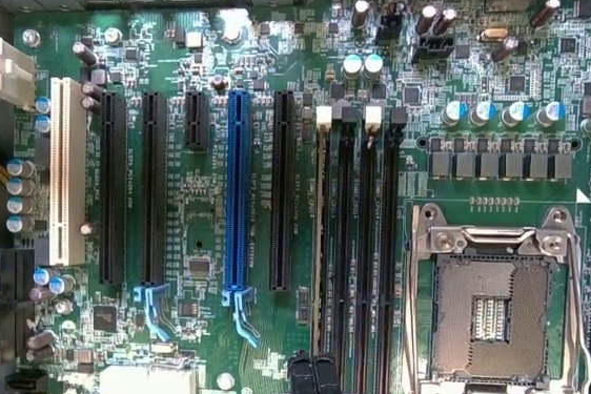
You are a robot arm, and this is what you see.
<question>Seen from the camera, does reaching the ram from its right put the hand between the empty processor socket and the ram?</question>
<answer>yes</answer>
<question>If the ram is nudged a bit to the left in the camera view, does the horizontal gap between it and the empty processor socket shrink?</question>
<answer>no</answer>
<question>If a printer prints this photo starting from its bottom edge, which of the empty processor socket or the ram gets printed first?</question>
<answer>the empty processor socket</answer>
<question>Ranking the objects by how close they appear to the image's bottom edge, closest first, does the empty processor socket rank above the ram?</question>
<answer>yes</answer>
